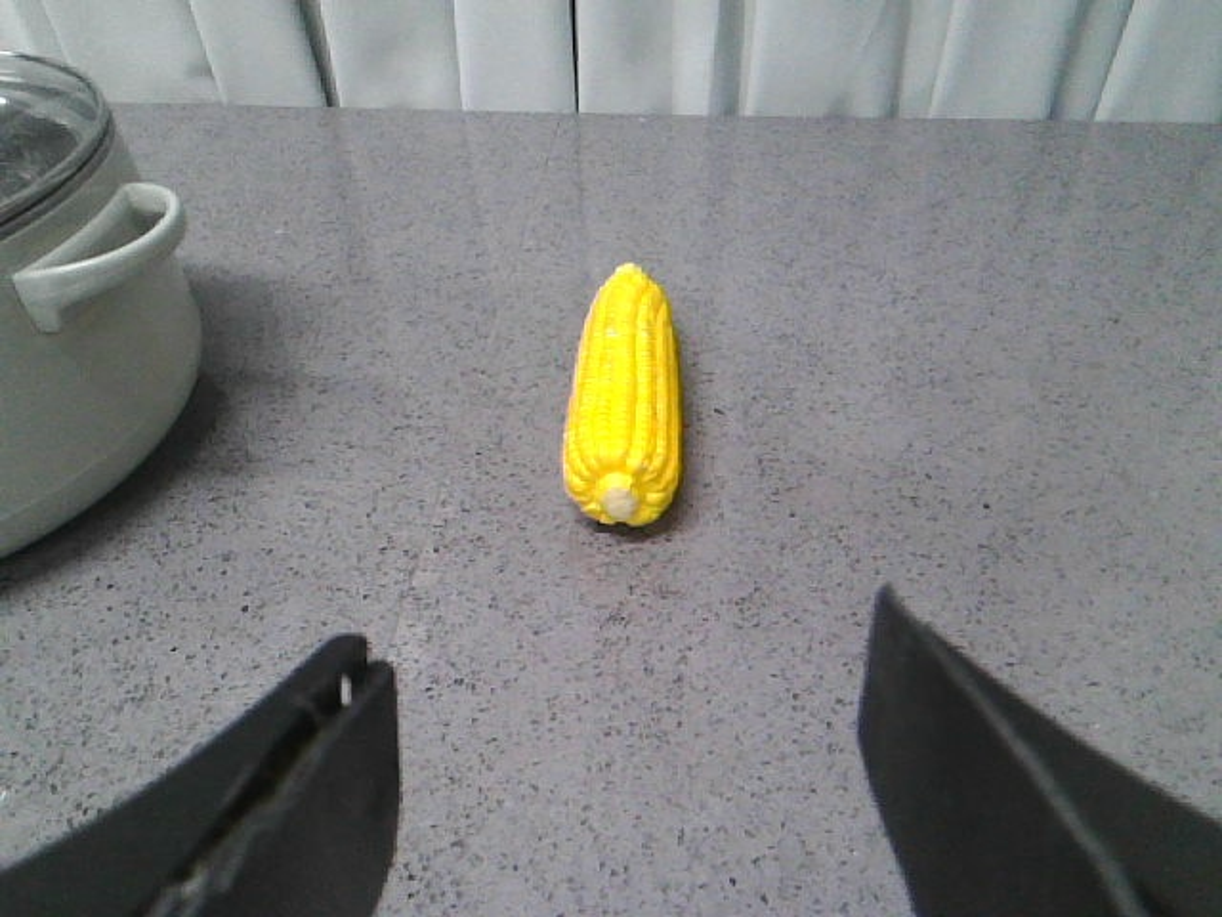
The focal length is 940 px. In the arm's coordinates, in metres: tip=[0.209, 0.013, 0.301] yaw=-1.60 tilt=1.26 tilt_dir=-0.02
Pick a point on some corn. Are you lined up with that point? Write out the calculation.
Corn: pixel (625, 415)
Where the gripper would land if it went straight down: below the picture
Gap right in the picture: about -0.002 m
Gap up in the picture: about 0.233 m
Picture right, in the arm's axes = (cos(yaw), sin(yaw)) = (cos(-1.60), sin(-1.60)) = (-0.029, -1.000)
Picture up, in the arm's axes = (-sin(yaw), cos(yaw)) = (1.000, -0.029)
Move = gap right * picture right + gap up * picture up = -0.002 * (-0.029, -1.000) + 0.233 * (1.000, -0.029) = (0.233, -0.005) m
Goal = tip + move = (0.209, 0.013) + (0.233, -0.005) = (0.442, 0.008) m
Distance to move = sqrt(0.233^2 + (-0.005)^2) = 0.233 m
Lined up (within 0.02 m)? 0.233 >= 0.02, so no
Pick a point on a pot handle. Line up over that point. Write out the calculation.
Pot handle: pixel (65, 281)
Where the gripper would land if it went straight down: below the picture
Gap right in the picture: about -0.193 m
Gap up in the picture: about 0.221 m
Picture right, in the arm's axes = (cos(yaw), sin(yaw)) = (cos(-1.60), sin(-1.60)) = (-0.029, -1.000)
Picture up, in the arm's axes = (-sin(yaw), cos(yaw)) = (1.000, -0.029)
Move = gap right * picture right + gap up * picture up = -0.193 * (-0.029, -1.000) + 0.221 * (1.000, -0.029) = (0.227, 0.187) m
Goal = tip + move = (0.209, 0.013) + (0.227, 0.187) = (0.436, 0.200) m
Distance to move = sqrt(0.227^2 + 0.187^2) = 0.294 m
Already lined up (within 0.02 m)? 0.294 >= 0.02, so no
